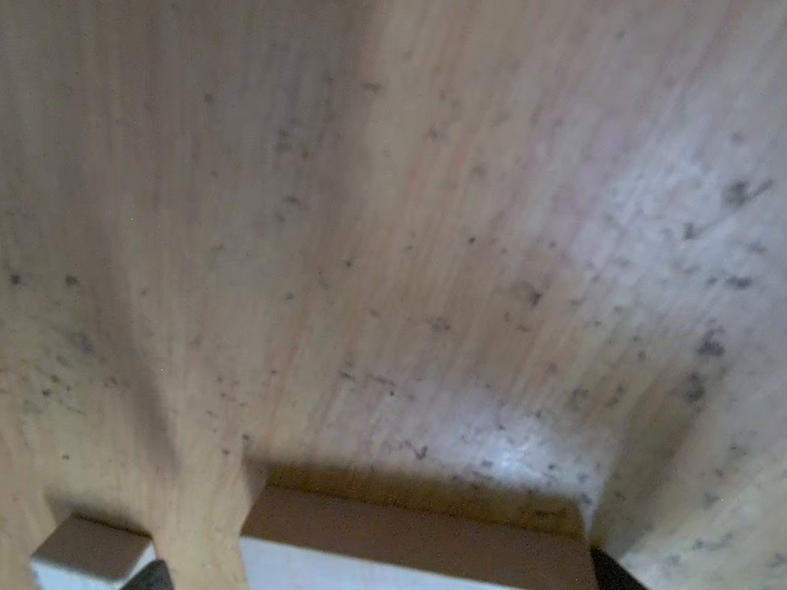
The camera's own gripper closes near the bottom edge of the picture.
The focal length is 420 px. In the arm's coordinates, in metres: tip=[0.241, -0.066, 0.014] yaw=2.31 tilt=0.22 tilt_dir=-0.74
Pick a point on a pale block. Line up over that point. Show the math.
Pale block: pixel (480, 588)
Going straight down, the gripper lands at: (368, 581)
Gap right in the picture ≈ 0.023 m
Gap up in the picture ≈ 0.014 m
Picture right, in the arm's axes = (cos(yaw), sin(yaw)) = (cos(2.31), sin(2.31)) = (-0.674, 0.739)
Picture up, in the arm's axes = (-sin(yaw), cos(yaw)) = (-0.739, -0.674)
Move = gap right * picture right + gap up * picture up = 0.023 * (-0.674, 0.739) + 0.014 * (-0.739, -0.674) = (-0.026, 0.008) m
New position = tip + move = (0.241, -0.066) + (-0.026, 0.008) = (0.215, -0.058) m
Length of the move = sqrt((-0.026)^2 + 0.008^2) = 0.027 m
Lined up before the move (within 0.02 m)? 0.027 >= 0.02, so no
